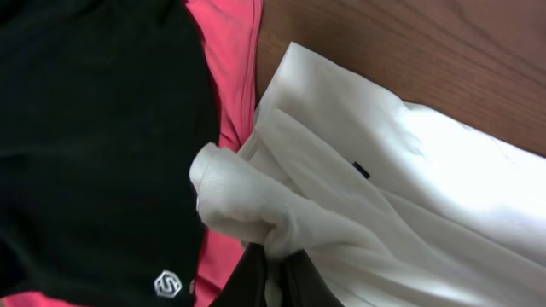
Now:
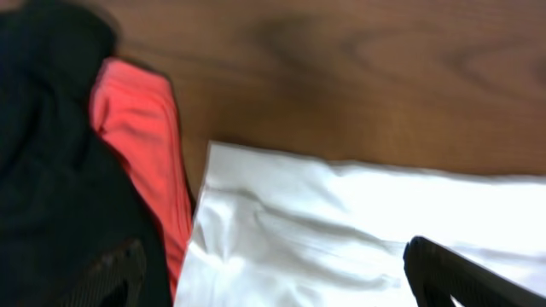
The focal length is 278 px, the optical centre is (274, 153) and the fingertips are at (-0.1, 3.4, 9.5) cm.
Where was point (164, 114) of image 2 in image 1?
[251, 1]
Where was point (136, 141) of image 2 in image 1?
[219, 18]
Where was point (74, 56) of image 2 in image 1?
out of view
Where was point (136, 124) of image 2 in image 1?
[221, 2]
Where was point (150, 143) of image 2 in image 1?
[231, 24]
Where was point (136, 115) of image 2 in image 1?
out of view
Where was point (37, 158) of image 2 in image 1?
[119, 4]
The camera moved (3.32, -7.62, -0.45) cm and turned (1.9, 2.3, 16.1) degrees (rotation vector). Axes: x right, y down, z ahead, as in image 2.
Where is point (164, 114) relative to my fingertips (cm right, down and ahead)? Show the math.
In image 1: (251, 1)
Lens distortion: small
With the camera's turn undone = (251, 1) rotated by (-1.9, -2.3, -16.1) degrees = (201, 25)
Shift in y = 25 − 114 = -89 px
Pixels from centre = 25 − 153 = -128 px
Depth = (focal length × move down − pixels from centre × move ahead) ÷ shift = (278 × (-7.62) − (-128) × (-0.45)) ÷ (-89) = (-2118.36 − 57.6) ÷ (-89) = -2175.96 ÷ (-89) = 24.4 cm
Right of the camera = (x − centre x) × depth ÷ focal length = (164 − 274) × 24.4 ÷ 278 = -9.7 cm
Down from the camera = (y − centre y) × depth ÷ focal length = (114 − 153) × 24.4 ÷ 278 = -3.4 cm
Offset = (right, down, depth) − fingertips = (-9.7, -3.4, 24.4) − (-0.1, 3.4, 9.5) = (-9.6, -6.8, 14.9) cm
If I closed now, would that point be between the fingertips? no
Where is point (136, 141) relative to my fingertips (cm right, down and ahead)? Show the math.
In image 1: (219, 18)
Lens distortion: small
With the camera's turn undone = (219, 18) rotated by (-1.9, -2.3, -16.1) degrees = (174, 50)
Shift in y = 50 − 141 = -91 px
Pixels from centre = 50 − 153 = -103 px
Depth = (focal length × move down − pixels from centre × move ahead) ÷ shift = (278 × (-7.62) − (-103) × (-0.45)) ÷ (-91) = (-2118.36 − 46.35) ÷ (-91) = -2164.71 ÷ (-91) = 23.8 cm
Right of the camera = (x − centre x) × depth ÷ focal length = (136 − 274) × 23.8 ÷ 278 = -11.8 cm
Down from the camera = (y − centre y) × depth ÷ focal length = (141 − 153) × 23.8 ÷ 278 = -1.0 cm
Offset = (right, down, depth) − fingertips = (-11.8, -1.0, 23.8) − (-0.1, 3.4, 9.5) = (-11.7, -4.4, 14.3) cm
If I closed now, would that point be between the fingertips? no
